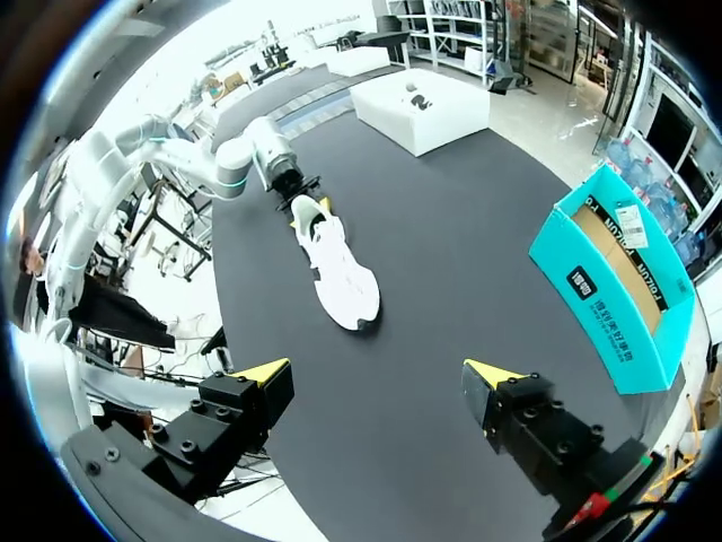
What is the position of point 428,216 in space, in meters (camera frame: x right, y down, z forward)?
(0.112, -0.137, 0.507)

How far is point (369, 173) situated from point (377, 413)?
1.888ft

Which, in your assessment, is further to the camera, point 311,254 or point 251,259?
point 251,259

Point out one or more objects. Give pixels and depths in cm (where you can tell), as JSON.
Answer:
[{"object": "sneaker", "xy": [340, 272], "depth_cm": 43.5}, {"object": "teal box", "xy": [615, 283]}]

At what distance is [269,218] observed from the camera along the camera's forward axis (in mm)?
619

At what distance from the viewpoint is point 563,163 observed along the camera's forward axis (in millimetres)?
1430

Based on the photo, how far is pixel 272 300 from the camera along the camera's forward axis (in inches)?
19.72

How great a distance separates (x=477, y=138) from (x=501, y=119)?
77.37 inches

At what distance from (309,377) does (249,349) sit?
168 millimetres

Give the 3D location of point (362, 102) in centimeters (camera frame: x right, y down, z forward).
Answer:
(-5.1, -58.9, 63.6)

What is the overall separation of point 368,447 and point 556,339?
1.305ft

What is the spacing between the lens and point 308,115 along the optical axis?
886 mm

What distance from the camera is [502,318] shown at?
0.385 m

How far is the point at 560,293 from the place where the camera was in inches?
14.56

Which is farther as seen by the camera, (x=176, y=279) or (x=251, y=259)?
(x=176, y=279)

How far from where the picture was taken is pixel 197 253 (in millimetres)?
1828

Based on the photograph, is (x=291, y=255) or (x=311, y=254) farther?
(x=291, y=255)

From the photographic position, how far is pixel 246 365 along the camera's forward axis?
44.8 cm
